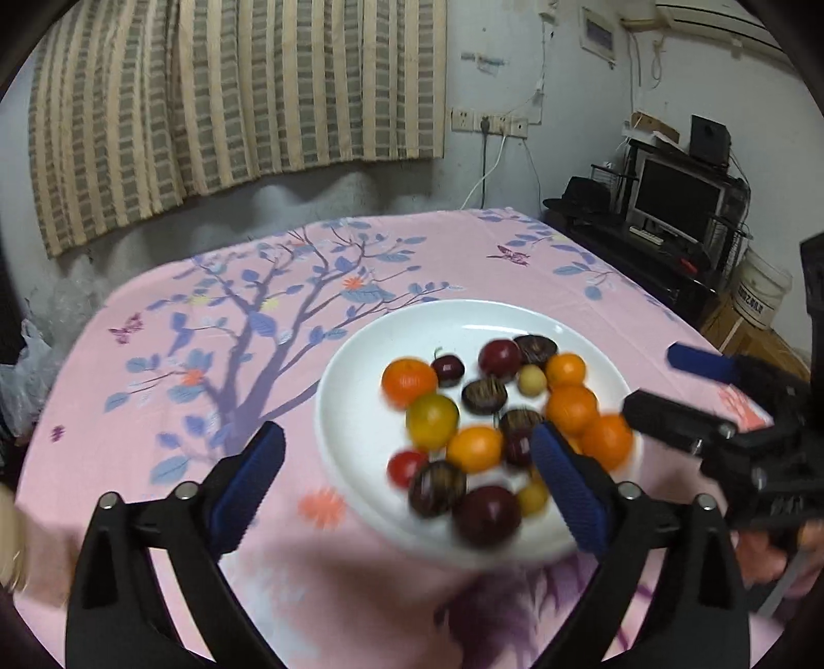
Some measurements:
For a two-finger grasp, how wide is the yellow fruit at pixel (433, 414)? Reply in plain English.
The span of the yellow fruit at pixel (433, 414) from edge to edge is 4 cm.
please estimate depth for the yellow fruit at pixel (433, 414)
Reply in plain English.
Relative to the camera, the yellow fruit at pixel (433, 414) sits at a depth of 20 cm.
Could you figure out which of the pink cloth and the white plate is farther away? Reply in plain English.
Comparing the white plate and the pink cloth, the more distant object is the pink cloth.
